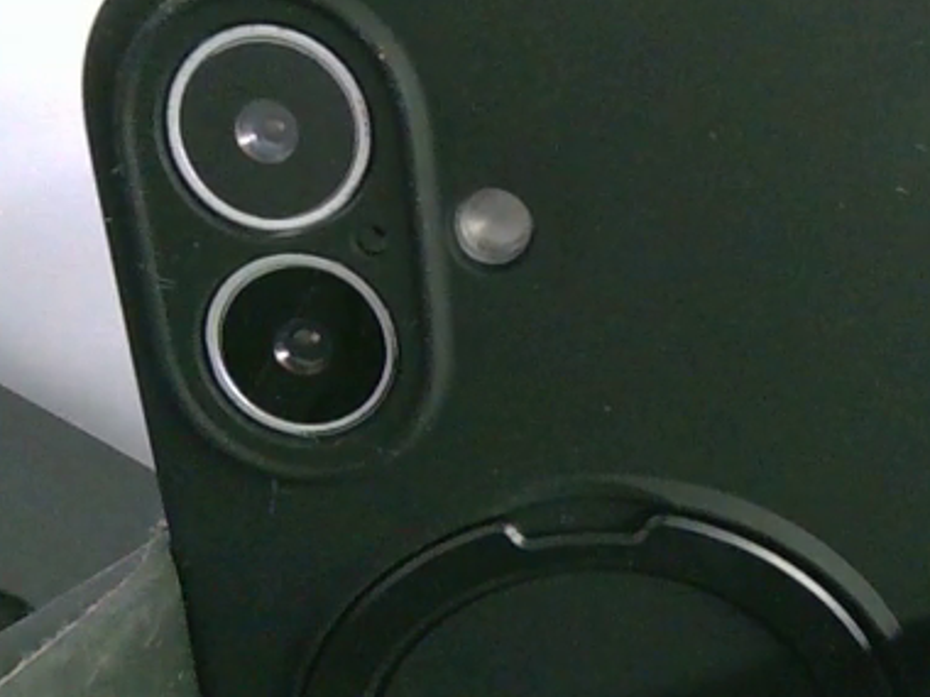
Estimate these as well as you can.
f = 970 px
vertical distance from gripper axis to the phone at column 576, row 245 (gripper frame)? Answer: up by 38 millimetres
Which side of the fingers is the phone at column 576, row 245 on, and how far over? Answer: left by 2 millimetres
